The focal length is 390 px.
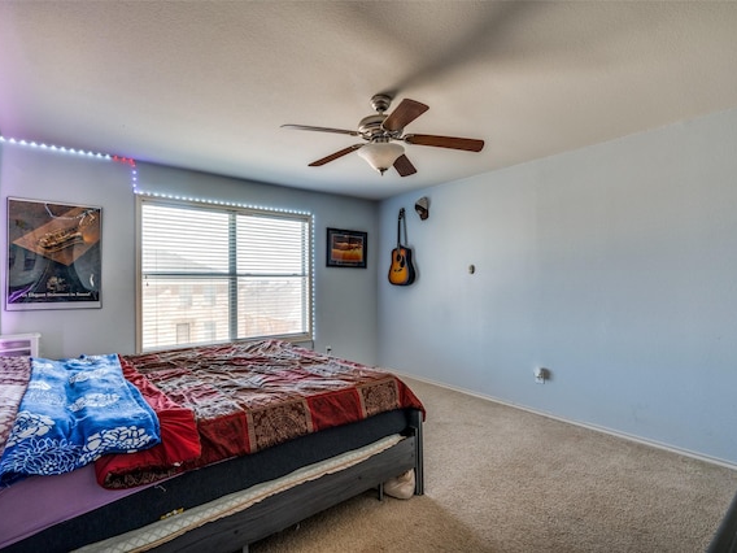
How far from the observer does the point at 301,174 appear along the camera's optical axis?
4.12 metres

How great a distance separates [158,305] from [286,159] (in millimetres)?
1888

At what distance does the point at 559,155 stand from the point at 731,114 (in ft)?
3.81

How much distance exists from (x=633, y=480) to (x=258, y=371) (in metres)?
2.48

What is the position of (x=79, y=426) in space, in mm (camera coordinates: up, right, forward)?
(-562, -1083, 1492)

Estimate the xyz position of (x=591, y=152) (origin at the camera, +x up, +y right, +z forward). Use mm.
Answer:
(1058, 1898, 3283)

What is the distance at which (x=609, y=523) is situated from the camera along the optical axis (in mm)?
2001

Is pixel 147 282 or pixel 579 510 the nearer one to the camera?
pixel 579 510

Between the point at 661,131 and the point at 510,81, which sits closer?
the point at 510,81

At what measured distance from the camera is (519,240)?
3842mm

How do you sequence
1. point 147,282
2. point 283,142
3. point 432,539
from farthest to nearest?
1. point 147,282
2. point 283,142
3. point 432,539

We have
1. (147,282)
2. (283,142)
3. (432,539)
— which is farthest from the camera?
(147,282)

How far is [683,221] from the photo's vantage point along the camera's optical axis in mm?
2796

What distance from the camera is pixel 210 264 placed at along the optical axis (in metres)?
4.16

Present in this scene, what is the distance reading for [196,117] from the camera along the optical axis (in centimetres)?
271

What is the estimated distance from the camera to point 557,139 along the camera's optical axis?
3.13m

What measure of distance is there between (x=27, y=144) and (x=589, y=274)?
4.76m

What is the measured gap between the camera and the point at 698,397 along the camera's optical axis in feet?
8.93

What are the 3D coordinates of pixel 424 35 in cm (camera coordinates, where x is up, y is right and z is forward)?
(112, 26, 181)

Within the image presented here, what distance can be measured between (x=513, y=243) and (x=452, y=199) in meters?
0.96

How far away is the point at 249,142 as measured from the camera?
317cm

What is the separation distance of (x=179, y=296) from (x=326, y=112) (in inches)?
97.8

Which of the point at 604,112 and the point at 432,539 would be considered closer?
the point at 432,539
